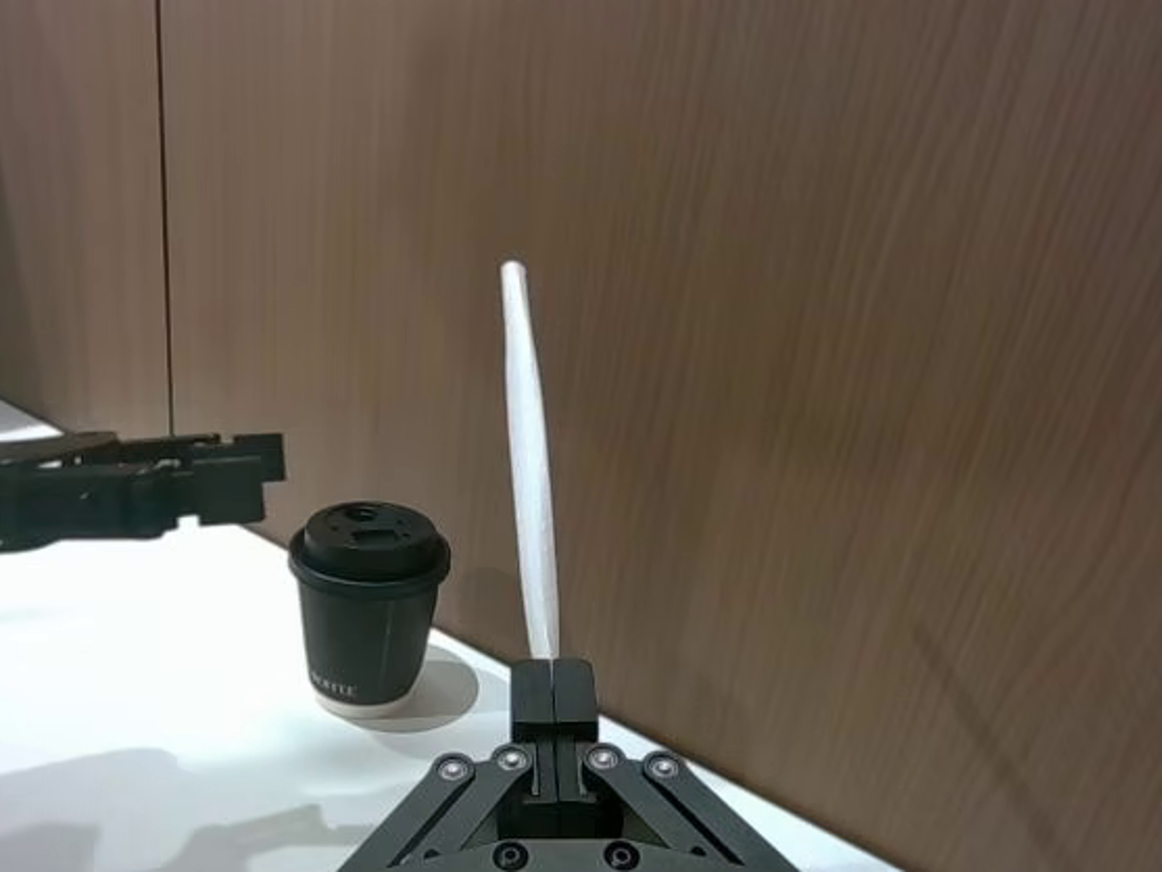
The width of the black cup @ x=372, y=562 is 0.070 meters.
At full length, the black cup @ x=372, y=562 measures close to 0.120 meters.
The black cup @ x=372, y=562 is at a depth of 0.424 meters.
